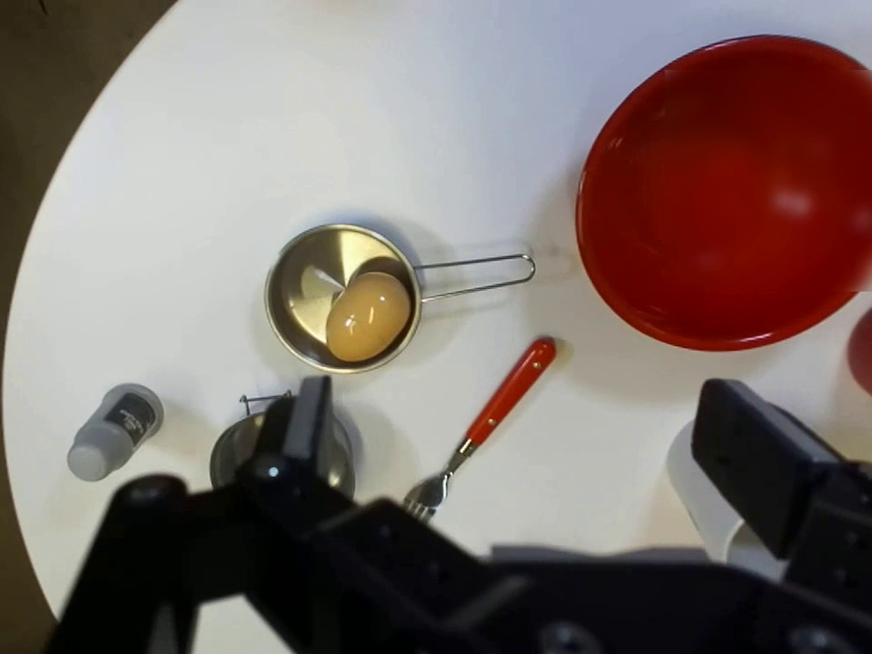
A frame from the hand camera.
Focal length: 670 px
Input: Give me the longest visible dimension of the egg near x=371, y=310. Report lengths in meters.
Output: 0.061
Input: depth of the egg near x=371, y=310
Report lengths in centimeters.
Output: 40.7
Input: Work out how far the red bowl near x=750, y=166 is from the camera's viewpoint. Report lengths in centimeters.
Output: 38.3
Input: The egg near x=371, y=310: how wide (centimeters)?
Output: 4.3
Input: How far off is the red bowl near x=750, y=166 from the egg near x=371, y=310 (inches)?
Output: 9.2
